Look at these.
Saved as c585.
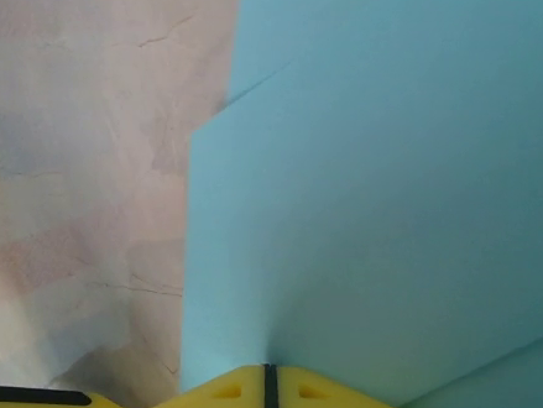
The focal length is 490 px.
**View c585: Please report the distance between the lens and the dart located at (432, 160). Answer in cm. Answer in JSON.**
{"value_cm": 6.1}

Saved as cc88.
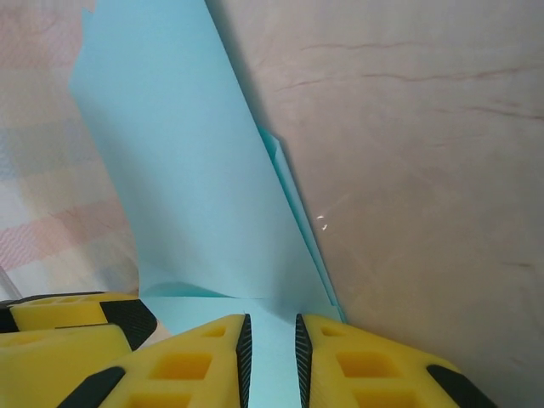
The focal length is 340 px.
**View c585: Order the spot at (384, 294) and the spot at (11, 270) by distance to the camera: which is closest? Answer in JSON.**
{"value": "spot at (384, 294)"}

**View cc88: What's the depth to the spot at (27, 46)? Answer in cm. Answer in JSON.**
{"value_cm": 16.2}

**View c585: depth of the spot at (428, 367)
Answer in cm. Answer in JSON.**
{"value_cm": 7.0}

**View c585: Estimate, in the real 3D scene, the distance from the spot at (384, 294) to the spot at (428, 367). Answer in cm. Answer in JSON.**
{"value_cm": 1.2}

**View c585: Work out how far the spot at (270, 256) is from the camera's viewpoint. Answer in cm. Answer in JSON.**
{"value_cm": 8.6}

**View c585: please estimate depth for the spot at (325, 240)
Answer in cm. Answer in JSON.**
{"value_cm": 7.6}

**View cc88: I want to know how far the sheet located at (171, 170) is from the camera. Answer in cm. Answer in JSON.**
{"value_cm": 11.2}

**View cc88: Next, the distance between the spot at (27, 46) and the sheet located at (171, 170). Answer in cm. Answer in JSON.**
{"value_cm": 11.9}

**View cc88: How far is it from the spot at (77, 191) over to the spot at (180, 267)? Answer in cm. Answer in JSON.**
{"value_cm": 9.4}

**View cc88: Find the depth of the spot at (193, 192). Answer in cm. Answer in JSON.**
{"value_cm": 10.7}

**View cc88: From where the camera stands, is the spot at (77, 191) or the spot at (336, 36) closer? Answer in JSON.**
{"value": "spot at (336, 36)"}

